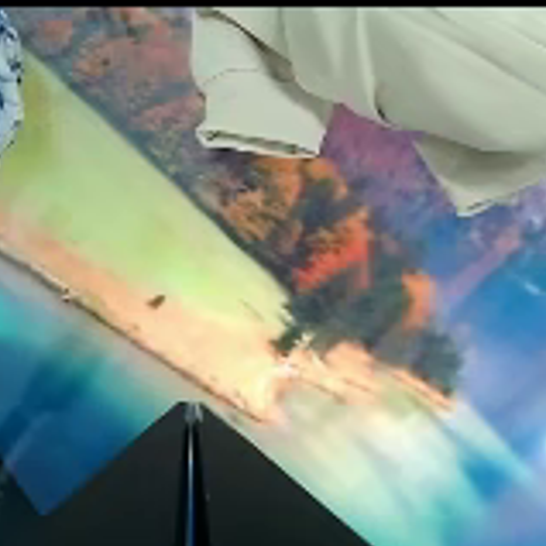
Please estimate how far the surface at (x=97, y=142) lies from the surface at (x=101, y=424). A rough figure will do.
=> Roughly 24 centimeters.
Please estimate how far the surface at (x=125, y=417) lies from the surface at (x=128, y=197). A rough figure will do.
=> Roughly 18 centimeters.
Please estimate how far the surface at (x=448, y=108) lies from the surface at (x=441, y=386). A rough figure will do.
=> Roughly 18 centimeters.
